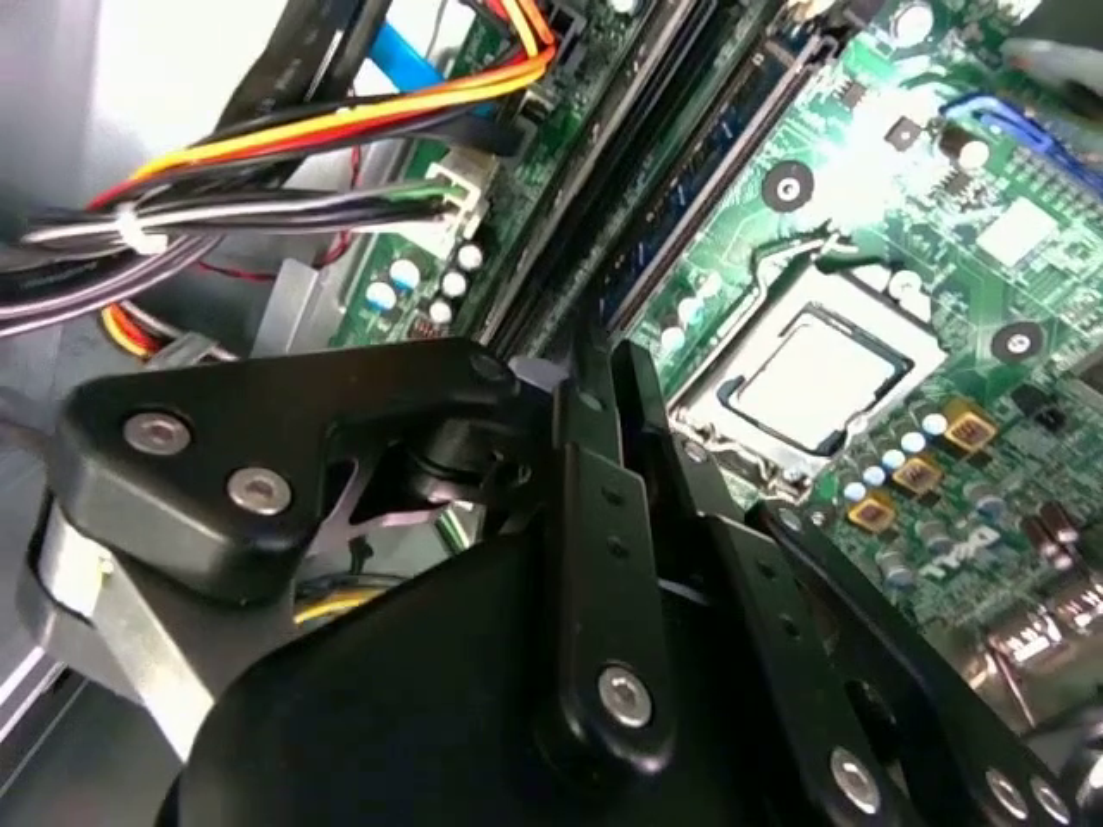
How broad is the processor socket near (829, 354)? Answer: 5.6 cm
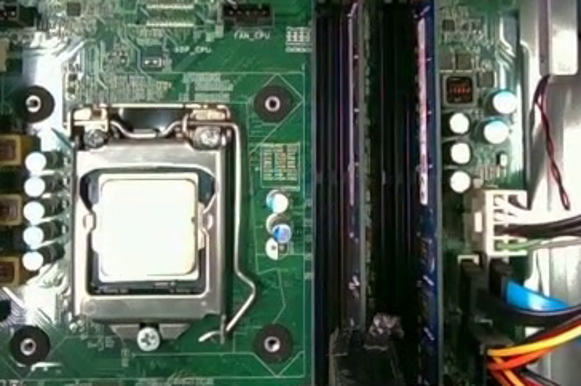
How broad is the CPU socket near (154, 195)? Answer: 4.8 cm
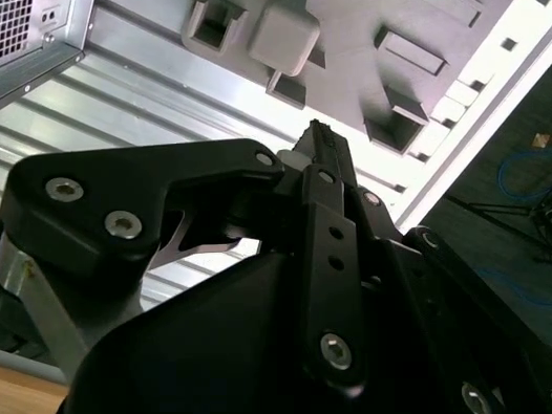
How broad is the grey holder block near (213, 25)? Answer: 3.4 cm
